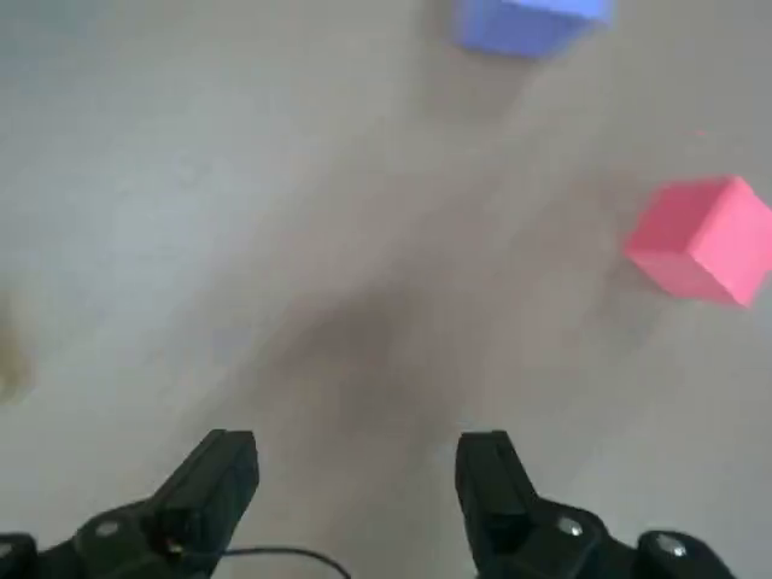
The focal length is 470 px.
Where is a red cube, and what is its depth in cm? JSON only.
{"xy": [701, 241], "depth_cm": 28.8}
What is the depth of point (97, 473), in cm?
26.3
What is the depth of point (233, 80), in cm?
25.6
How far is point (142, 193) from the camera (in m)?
0.251
